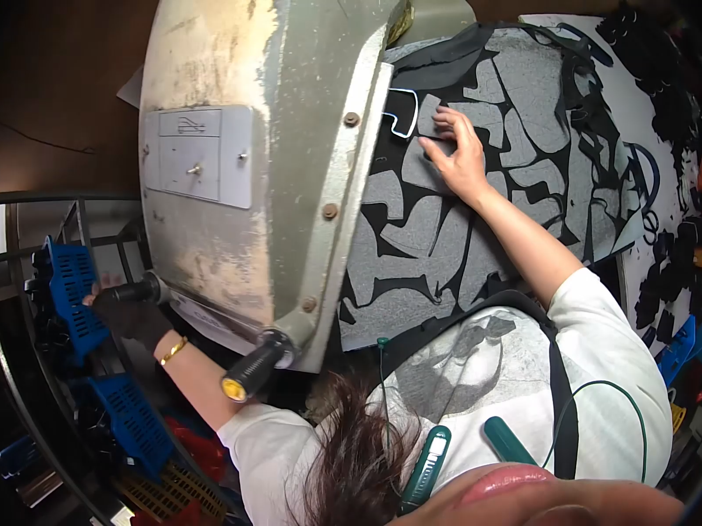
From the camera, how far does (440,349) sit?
263 mm

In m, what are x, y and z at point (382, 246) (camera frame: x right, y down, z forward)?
(0.051, -0.026, 0.435)

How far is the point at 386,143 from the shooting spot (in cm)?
40.4

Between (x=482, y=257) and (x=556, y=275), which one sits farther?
(x=482, y=257)

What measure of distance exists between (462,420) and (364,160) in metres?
0.34

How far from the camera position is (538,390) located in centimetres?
16.6

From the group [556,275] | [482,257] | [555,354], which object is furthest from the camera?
[482,257]

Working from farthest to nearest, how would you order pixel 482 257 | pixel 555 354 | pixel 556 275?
1. pixel 482 257
2. pixel 556 275
3. pixel 555 354

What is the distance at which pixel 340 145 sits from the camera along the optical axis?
0.34 meters

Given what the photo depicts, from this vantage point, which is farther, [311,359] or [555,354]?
[311,359]

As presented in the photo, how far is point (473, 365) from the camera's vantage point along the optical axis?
21.9 centimetres

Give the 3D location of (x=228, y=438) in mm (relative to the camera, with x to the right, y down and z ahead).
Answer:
(-171, 246, 292)

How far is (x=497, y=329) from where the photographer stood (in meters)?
0.24

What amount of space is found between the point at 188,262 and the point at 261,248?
13.3cm

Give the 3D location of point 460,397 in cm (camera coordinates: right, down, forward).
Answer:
(9.4, 11.5, 19.7)

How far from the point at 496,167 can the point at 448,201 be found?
10.6 cm

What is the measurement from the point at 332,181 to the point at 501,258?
0.30 metres

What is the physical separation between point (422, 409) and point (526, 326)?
132mm

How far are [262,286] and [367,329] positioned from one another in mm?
225

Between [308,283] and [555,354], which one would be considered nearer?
[555,354]

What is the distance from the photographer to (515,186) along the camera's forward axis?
377 millimetres

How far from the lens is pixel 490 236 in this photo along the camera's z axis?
0.40 metres

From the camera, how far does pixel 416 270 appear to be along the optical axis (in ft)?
1.41
